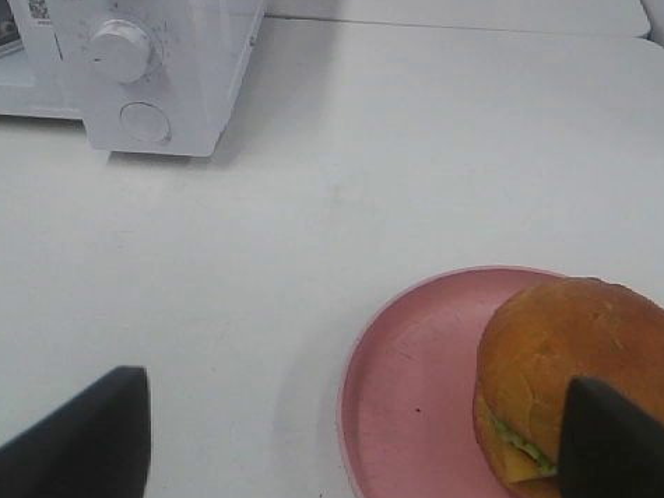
Projected onto the approach axis, the distance from the fingertips to the pink plate located at column 399, row 448 comes to 209 millimeters.
Taken left-right from the claw, the pink plate located at column 399, row 448 is located 23 millimeters right.
